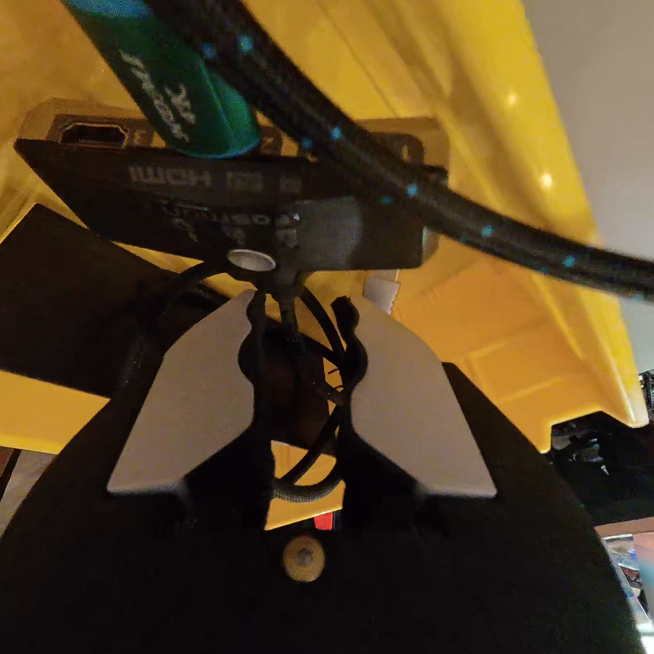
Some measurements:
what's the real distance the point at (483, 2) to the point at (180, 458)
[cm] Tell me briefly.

approx 7.8 centimeters

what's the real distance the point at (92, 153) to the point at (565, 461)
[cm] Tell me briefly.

approx 266.6 centimeters

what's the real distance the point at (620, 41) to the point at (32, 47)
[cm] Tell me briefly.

approx 17.8 centimeters

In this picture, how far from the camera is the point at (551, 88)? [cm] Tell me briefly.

It's roughly 13.6 centimeters from the lens.

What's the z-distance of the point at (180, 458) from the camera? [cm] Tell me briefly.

Maybe 6.5 centimeters.

